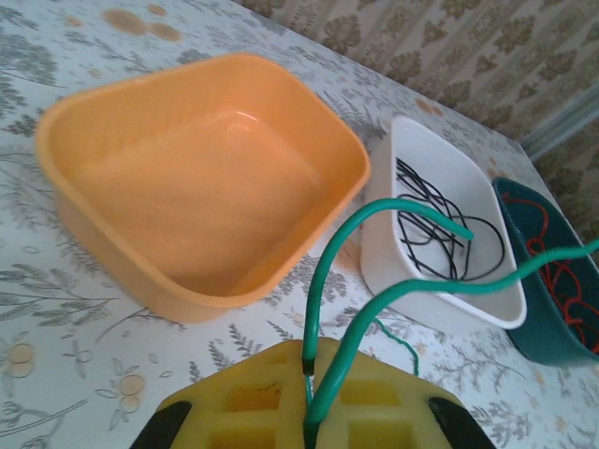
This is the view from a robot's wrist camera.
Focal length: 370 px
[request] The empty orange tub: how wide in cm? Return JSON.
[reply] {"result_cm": 16}
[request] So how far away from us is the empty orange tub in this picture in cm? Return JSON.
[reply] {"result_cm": 31}
